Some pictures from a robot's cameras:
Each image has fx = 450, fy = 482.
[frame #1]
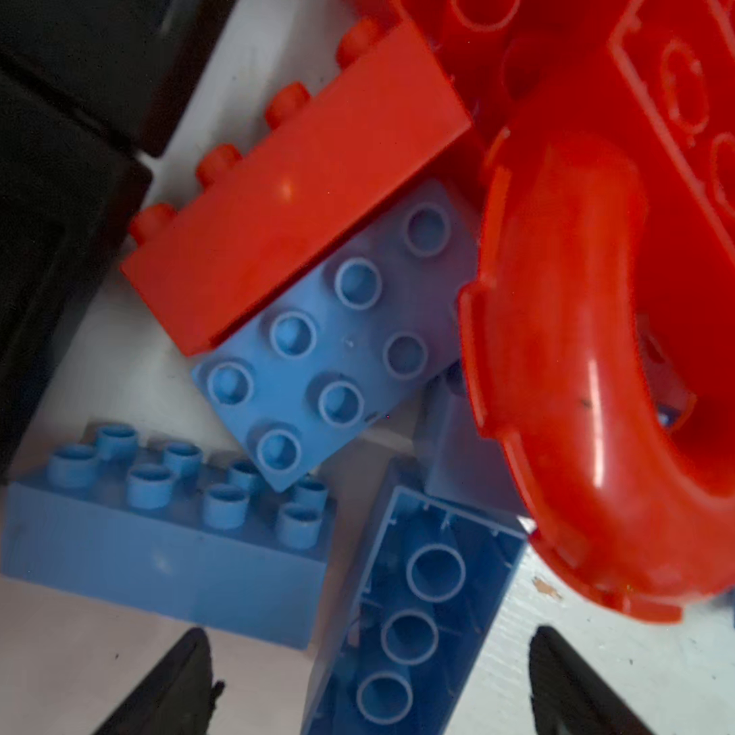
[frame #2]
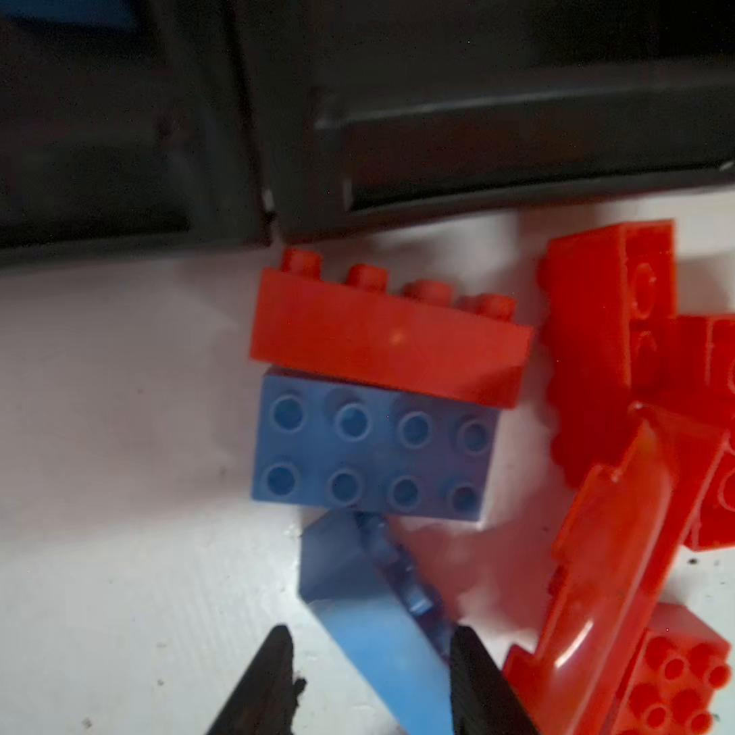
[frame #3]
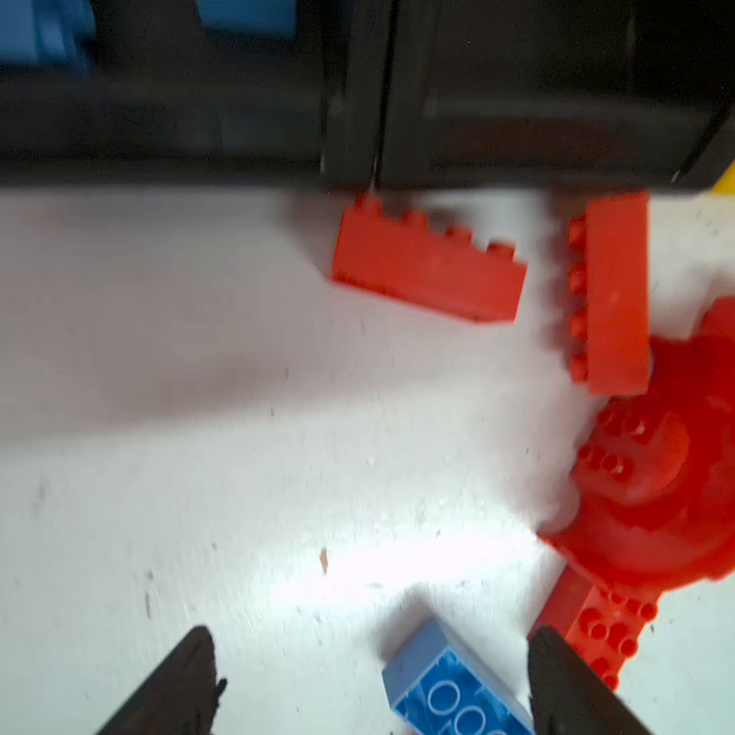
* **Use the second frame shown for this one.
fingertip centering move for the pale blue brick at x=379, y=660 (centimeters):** 0.3 right, 1.8 down
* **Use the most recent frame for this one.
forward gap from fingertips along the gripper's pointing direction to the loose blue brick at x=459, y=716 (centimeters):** 4.6
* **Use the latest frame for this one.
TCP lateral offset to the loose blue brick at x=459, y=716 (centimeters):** 3.6 right
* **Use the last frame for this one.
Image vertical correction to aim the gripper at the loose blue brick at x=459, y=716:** down
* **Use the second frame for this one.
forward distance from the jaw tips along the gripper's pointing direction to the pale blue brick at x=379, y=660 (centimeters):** 1.2
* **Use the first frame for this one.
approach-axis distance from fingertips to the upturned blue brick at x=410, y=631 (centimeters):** 1.2
